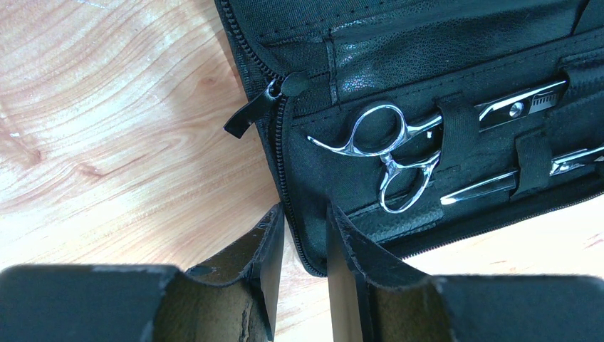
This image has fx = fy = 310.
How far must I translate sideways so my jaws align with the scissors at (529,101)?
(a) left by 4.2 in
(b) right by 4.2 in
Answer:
b
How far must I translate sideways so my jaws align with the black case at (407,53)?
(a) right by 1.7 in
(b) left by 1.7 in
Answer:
a
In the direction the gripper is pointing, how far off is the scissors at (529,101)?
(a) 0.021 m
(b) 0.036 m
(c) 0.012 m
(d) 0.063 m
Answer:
b
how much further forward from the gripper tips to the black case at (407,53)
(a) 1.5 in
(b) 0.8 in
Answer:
a
